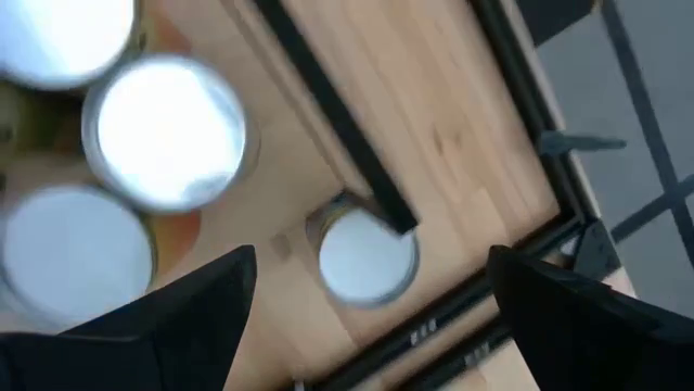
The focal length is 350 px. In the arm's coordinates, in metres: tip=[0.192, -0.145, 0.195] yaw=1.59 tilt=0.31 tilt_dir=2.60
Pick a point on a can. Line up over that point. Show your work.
Can: at (367, 255)
Where the gripper would land: (323, 201)
Gap right in the image ~ 0.023 m
Gap up in the image ~ -0.030 m
Image right, in the arm's axes = (cos(yaw), sin(yaw)) = (cos(1.59), sin(1.59)) = (-0.019, 1.000)
Image up, in the arm's axes = (-sin(yaw), cos(yaw)) = (-1.000, -0.019)
Move = gap right * image right + gap up * image up = 0.023 * (-0.019, 1.000) + (-0.030) * (-1.000, -0.019) = (0.030, 0.024) m
Target = tip + move = (0.192, -0.145) + (0.030, 0.024) = (0.222, -0.121) m
Length of the move = sqrt(0.030**2 + 0.024**2) = 0.038 m
Lined up before moving (within 0.02 m)? 0.038 >= 0.02, so no
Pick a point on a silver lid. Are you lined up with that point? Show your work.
Silver lid: at (165, 137)
Where the gripper would land: (323, 201)
Gap right in the image ~ -0.082 m
Gap up in the image ~ 0.041 m
Image right, in the arm's axes = (cos(yaw), sin(yaw)) = (cos(1.59), sin(1.59)) = (-0.019, 1.000)
Image up, in the arm's axes = (-sin(yaw), cos(yaw)) = (-1.000, -0.019)
Move = gap right * image right + gap up * image up = -0.082 * (-0.019, 1.000) + 0.041 * (-1.000, -0.019) = (-0.039, -0.083) m
Target = tip + move = (0.192, -0.145) + (-0.039, -0.083) = (0.153, -0.228) m
Length of the move = sqrt((-0.039)**2 + (-0.083)**2) = 0.092 m
Lined up (within 0.02 m)? 0.092 >= 0.02, so no
